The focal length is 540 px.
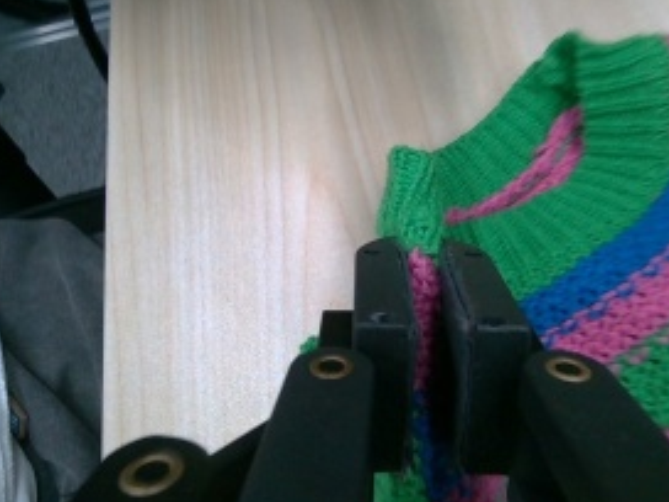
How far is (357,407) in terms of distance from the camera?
2.41 inches

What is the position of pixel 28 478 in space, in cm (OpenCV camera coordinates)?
(-13.1, 9.8, 23.8)

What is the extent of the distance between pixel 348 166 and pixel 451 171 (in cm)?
3.7

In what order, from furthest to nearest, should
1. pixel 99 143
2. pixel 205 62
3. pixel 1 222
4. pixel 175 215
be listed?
pixel 99 143 > pixel 1 222 > pixel 205 62 > pixel 175 215

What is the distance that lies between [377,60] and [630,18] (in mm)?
85

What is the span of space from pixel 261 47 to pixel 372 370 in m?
0.157

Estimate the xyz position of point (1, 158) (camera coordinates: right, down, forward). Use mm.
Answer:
(-254, -71, 418)

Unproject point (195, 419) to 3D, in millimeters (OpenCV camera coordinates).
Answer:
(-37, 46, 147)

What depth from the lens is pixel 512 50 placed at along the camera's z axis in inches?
6.80

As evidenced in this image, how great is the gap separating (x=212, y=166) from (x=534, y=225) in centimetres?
10.6

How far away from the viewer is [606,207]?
113mm

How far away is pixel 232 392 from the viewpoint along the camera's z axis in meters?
0.148

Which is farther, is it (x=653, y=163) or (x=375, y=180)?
(x=375, y=180)

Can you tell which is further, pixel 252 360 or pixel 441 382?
pixel 252 360

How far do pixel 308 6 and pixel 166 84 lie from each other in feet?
0.196

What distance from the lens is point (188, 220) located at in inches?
6.75

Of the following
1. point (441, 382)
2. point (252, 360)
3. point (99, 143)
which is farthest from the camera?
point (99, 143)

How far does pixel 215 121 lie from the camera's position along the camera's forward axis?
18.4 centimetres

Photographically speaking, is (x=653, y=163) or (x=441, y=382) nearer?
(x=441, y=382)

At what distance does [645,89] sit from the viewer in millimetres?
123

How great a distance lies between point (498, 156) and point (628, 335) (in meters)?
0.065

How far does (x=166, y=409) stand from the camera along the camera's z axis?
150 mm

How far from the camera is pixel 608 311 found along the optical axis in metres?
0.094
